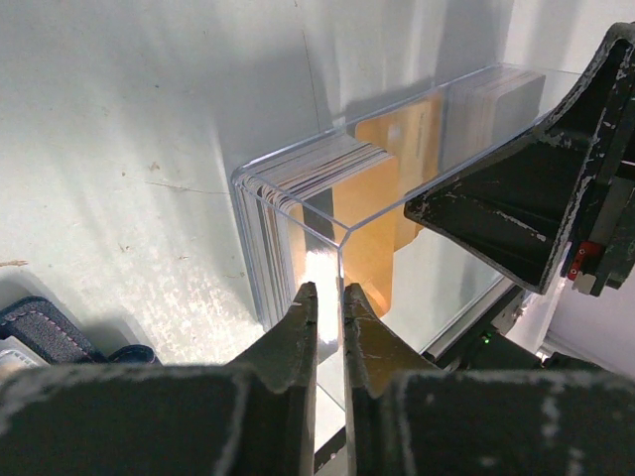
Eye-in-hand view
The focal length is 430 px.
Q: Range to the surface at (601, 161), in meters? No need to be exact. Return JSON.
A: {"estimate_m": 0.14}
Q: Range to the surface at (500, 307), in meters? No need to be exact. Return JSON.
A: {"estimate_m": 0.45}
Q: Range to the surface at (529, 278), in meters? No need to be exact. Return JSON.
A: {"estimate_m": 0.18}
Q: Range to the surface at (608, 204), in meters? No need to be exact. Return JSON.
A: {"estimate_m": 0.16}
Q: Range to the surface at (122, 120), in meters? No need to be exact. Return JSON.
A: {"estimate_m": 0.13}
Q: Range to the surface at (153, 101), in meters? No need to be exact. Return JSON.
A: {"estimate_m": 0.13}
